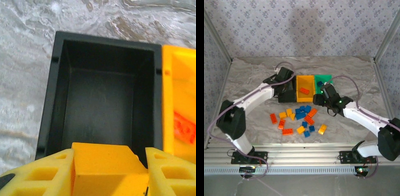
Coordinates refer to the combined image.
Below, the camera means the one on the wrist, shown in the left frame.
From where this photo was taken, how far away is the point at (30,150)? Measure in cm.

It's 22.0 centimetres away.

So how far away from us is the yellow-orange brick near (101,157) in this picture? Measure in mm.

Close to 80 millimetres.

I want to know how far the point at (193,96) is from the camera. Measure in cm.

25.0 centimetres or so.

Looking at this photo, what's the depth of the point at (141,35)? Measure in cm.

I'd say 27.1 centimetres.

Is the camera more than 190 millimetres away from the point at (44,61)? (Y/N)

Y

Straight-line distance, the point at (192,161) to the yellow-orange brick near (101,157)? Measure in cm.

approx 21.3 centimetres

